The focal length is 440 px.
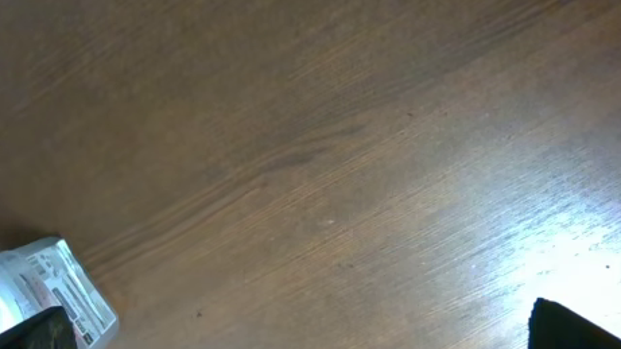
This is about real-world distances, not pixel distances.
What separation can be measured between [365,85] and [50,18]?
0.948 ft

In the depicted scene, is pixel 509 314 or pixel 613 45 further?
pixel 509 314

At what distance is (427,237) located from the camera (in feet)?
1.310

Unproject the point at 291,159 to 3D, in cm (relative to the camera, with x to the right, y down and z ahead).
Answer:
(-1.7, -1.3, 39.1)

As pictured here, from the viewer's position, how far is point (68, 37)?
0.379 m

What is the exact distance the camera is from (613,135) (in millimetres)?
386

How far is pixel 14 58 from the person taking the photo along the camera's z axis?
0.382 metres

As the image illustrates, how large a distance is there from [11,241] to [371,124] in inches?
14.16

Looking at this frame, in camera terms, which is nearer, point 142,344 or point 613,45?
point 613,45

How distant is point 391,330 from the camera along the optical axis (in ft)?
1.352

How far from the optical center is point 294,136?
388 mm

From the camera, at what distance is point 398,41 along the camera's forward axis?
0.377 meters

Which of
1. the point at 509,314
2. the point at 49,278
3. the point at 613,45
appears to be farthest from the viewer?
the point at 509,314

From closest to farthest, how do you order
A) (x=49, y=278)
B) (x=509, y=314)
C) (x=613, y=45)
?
(x=49, y=278), (x=613, y=45), (x=509, y=314)

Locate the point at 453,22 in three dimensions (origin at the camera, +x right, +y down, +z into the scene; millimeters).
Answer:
(120, -129, 374)

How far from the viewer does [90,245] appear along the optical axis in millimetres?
404

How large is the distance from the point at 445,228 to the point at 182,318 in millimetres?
259

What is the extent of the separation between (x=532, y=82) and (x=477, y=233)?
0.138 m

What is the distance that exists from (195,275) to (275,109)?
0.172 metres

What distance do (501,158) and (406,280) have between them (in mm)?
137

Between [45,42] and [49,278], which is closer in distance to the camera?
[49,278]

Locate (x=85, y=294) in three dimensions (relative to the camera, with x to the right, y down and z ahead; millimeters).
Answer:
(-203, 108, 382)

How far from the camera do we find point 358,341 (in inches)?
16.31
